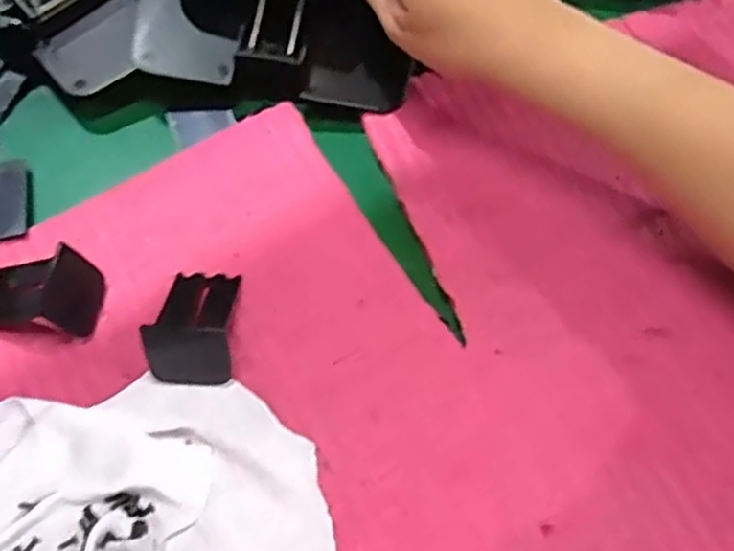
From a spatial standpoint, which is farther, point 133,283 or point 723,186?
point 133,283

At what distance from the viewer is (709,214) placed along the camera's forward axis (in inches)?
12.94

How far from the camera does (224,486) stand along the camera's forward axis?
0.309 meters

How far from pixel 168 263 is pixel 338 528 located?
16.4cm

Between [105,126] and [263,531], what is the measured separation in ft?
0.841

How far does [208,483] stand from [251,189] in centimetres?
16.2

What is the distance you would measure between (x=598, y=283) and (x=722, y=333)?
6.1cm

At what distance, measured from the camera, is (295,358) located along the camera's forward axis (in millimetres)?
347

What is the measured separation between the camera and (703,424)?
330 mm

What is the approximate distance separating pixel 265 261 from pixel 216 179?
0.059 metres

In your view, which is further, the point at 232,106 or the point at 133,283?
the point at 232,106

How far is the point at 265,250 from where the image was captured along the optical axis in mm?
378

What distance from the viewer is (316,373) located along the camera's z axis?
342 millimetres

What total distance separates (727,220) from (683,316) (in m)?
0.054

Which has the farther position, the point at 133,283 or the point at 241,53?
the point at 241,53

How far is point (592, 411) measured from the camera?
0.334 meters

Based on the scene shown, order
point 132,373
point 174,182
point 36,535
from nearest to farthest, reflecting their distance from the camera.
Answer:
point 36,535 < point 132,373 < point 174,182

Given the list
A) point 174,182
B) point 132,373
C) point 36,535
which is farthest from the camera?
point 174,182

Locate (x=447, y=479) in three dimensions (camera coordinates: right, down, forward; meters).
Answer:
(0.036, 0.091, 0.316)

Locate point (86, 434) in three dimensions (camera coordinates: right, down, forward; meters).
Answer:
(-0.126, 0.071, 0.314)

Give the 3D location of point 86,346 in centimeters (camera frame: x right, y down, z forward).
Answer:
(-13.8, 3.5, 34.9)

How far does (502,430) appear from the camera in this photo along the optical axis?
0.329 metres

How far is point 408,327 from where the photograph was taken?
35.7 cm
